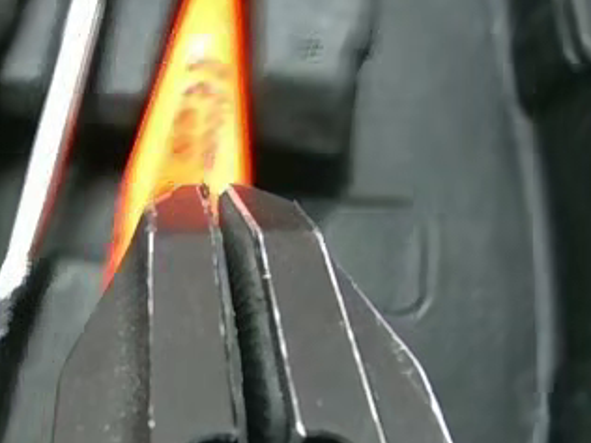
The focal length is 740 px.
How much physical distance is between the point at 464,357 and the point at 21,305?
69mm

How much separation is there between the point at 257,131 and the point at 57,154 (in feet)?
0.10

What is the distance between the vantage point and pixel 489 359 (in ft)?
0.40

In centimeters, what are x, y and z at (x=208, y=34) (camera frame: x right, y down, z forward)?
(-1.4, -2.9, 11.6)

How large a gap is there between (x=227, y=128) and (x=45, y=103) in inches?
1.13

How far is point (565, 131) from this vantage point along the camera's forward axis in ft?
0.43

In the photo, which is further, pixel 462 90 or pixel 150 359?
pixel 462 90

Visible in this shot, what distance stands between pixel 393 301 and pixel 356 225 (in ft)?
0.05

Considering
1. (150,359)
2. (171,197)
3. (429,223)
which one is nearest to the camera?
(150,359)

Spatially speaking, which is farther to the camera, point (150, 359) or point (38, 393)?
point (38, 393)

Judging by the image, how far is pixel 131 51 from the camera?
11.6cm

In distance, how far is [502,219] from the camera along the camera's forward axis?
5.19 inches

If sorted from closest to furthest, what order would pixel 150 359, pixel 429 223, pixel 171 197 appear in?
pixel 150 359 → pixel 171 197 → pixel 429 223

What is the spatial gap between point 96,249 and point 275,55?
0.04 meters

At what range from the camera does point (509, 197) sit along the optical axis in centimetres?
13.4

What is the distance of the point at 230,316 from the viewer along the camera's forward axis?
0.220ft

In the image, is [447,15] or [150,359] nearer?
[150,359]

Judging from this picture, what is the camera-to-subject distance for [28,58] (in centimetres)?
11.2

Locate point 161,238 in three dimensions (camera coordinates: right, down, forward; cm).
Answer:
(-1.4, 0.2, 7.6)

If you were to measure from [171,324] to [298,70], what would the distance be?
62 millimetres

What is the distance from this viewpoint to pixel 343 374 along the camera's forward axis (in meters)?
0.06

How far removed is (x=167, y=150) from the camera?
0.10m

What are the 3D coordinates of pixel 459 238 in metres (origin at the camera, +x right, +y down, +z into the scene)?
(0.027, 0.003, 0.130)
